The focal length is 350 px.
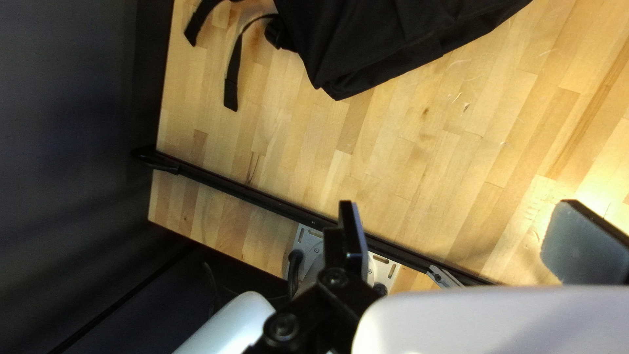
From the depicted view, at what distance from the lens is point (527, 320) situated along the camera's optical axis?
0.070m

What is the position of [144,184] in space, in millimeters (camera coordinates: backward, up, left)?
(-890, -2, 434)

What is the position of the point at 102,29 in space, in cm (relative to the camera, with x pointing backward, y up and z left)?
(-64.3, 29.0, 39.2)

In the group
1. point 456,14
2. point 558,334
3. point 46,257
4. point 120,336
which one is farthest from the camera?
point 120,336

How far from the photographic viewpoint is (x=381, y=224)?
574 millimetres

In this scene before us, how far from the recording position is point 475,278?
21.49 inches

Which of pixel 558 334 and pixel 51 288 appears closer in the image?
pixel 558 334

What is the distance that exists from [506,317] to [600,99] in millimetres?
511

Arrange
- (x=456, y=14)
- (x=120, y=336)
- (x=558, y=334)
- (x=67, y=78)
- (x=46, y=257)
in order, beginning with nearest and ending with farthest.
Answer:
(x=558, y=334)
(x=456, y=14)
(x=67, y=78)
(x=46, y=257)
(x=120, y=336)

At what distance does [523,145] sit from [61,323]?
98.4cm

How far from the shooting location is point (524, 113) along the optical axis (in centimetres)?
46.8

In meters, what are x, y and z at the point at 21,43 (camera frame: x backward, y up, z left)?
(-0.527, 0.215, 0.446)

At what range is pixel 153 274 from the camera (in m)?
1.031

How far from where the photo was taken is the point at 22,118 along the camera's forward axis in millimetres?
562

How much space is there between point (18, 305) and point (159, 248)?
397 mm

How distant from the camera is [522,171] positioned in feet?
1.605

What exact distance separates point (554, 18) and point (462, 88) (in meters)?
0.128

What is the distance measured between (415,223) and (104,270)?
2.501ft

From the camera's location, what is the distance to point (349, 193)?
57.5cm

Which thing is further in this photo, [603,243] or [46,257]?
[46,257]

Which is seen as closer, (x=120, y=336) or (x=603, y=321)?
(x=603, y=321)

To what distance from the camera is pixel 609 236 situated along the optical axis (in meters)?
0.118

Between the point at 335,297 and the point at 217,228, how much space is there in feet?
2.017
